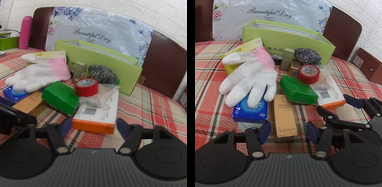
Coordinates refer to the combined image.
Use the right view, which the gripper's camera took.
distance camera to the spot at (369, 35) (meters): 0.418
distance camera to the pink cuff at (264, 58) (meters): 0.236
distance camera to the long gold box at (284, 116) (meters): 0.156
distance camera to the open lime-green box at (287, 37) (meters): 0.258
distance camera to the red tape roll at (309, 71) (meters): 0.224
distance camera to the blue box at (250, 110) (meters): 0.153
